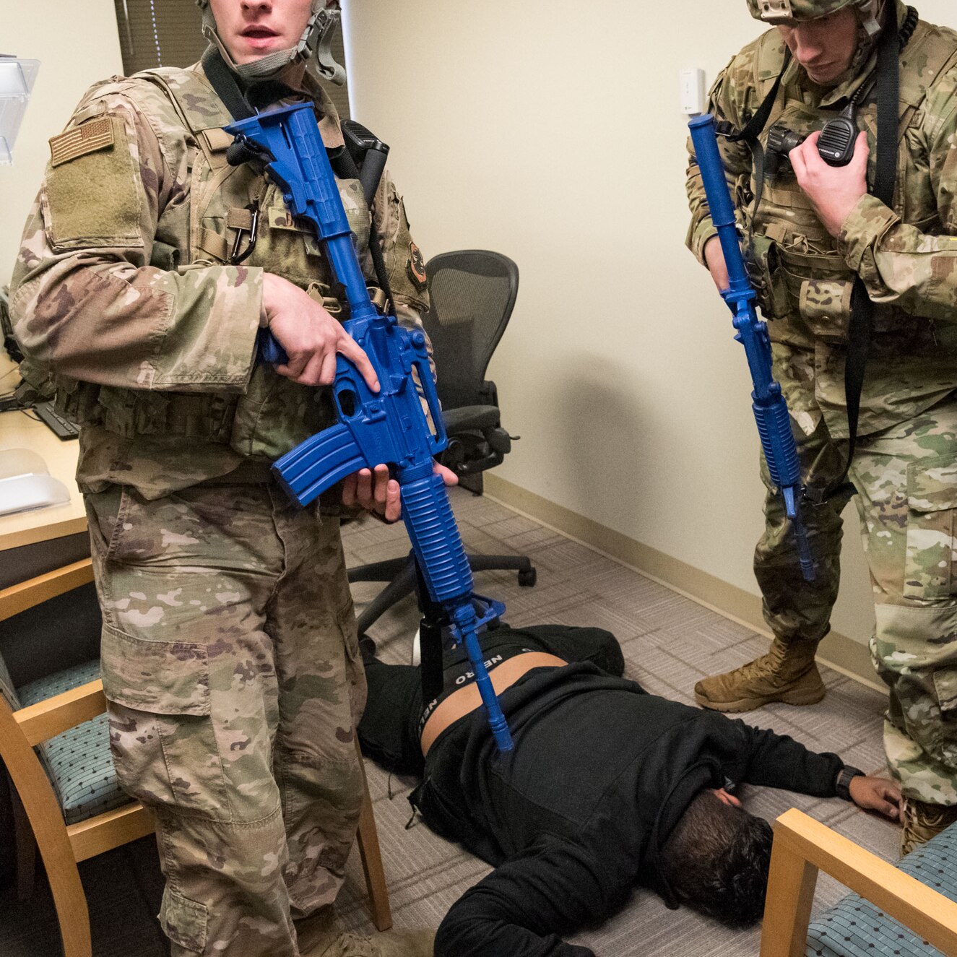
To pick up the tan combat boot near (767, 680), how wide is it across, in metres? Format: JSON
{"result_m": 0.09}

